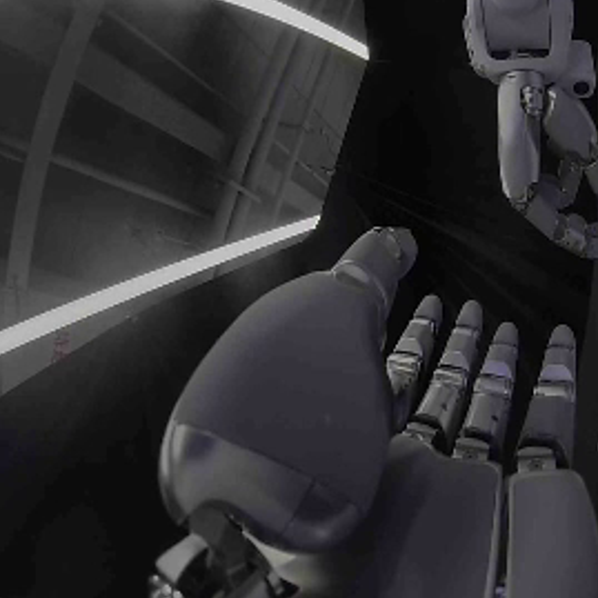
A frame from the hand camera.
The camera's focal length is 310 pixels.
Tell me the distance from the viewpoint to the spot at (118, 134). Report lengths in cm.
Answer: Roughly 177.8 cm
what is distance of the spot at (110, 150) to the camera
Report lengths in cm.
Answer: Roughly 177.4 cm
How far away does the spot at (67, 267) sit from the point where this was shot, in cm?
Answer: Roughly 189.8 cm
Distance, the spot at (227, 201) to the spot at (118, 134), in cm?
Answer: Roughly 98.4 cm
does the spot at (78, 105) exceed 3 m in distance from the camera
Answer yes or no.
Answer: No
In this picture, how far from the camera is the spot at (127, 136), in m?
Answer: Roughly 1.830 m
